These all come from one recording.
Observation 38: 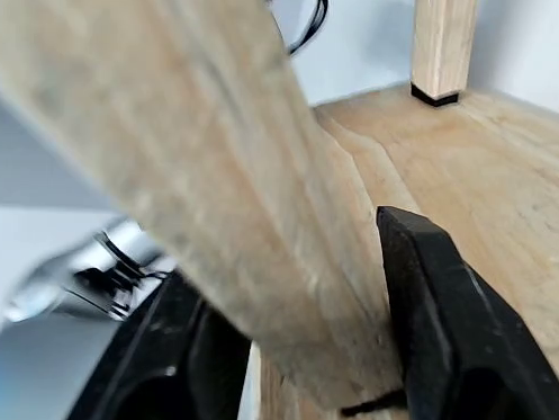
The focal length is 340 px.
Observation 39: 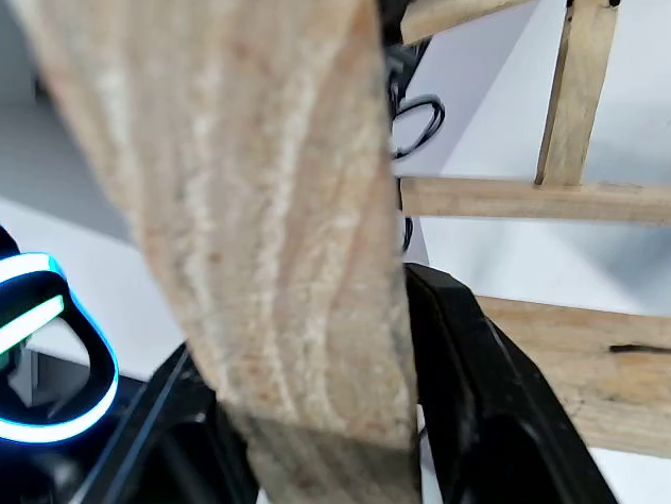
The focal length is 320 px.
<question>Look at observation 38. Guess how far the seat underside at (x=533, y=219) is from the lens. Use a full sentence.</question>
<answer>The depth of the seat underside at (x=533, y=219) is 5in.</answer>
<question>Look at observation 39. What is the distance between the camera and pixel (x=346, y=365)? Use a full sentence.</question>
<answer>Pixel (x=346, y=365) lies at roughly 2in from the camera.</answer>
